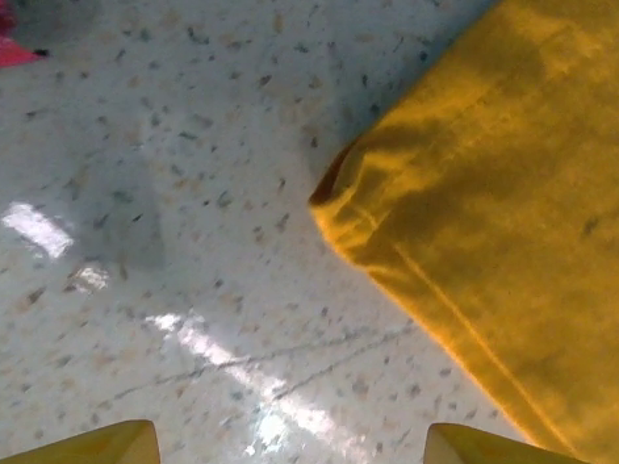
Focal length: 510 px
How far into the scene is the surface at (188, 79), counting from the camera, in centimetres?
10.0
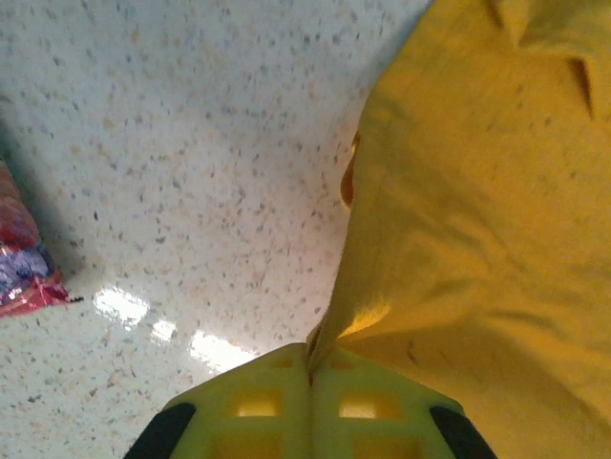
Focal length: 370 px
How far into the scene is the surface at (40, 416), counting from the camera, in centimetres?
17.4
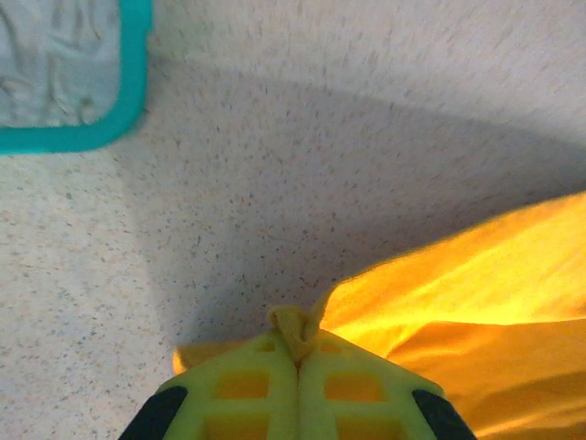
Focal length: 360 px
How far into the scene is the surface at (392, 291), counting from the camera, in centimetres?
25.6
